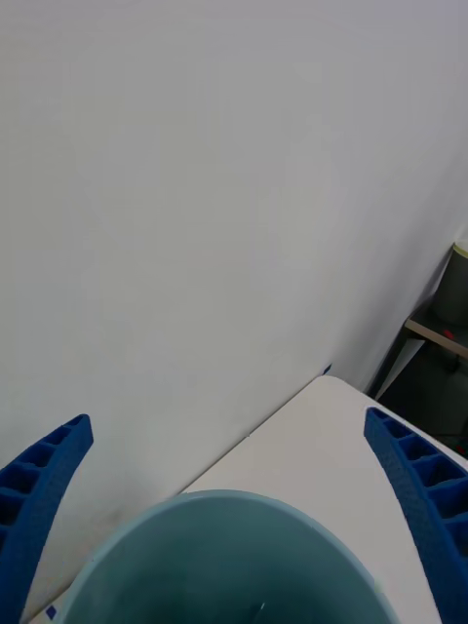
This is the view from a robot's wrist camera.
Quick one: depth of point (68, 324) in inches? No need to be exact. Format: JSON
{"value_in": 9}
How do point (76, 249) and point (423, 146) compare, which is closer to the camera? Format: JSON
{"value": "point (76, 249)"}
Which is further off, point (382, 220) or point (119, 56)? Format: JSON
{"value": "point (382, 220)"}
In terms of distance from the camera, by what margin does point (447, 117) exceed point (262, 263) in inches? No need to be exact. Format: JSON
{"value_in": 8}
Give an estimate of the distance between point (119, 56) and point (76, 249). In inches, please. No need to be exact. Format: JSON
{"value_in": 4}
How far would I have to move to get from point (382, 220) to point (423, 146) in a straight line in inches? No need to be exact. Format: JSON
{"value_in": 5}
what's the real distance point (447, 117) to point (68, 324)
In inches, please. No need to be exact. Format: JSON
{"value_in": 24}
